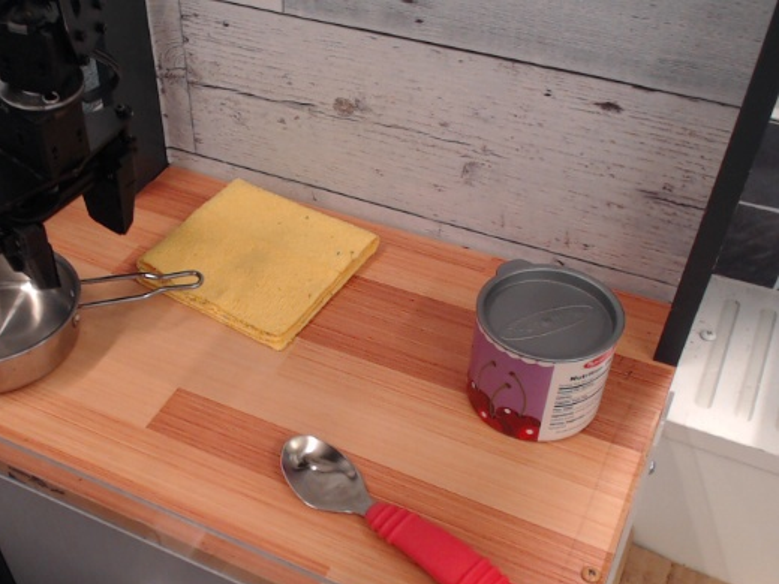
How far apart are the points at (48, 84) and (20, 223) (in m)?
0.072
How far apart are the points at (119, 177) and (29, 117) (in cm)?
7.2
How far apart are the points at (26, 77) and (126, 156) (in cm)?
8.3
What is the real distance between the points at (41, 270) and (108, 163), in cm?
6.6
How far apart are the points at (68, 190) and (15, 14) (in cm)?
10.0
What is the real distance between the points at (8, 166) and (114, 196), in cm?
6.4
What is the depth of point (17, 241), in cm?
44.3
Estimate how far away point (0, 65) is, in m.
0.396
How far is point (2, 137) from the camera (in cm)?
43.8
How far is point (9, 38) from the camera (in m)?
0.384
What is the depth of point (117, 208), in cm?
49.6
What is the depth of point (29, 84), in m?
0.402
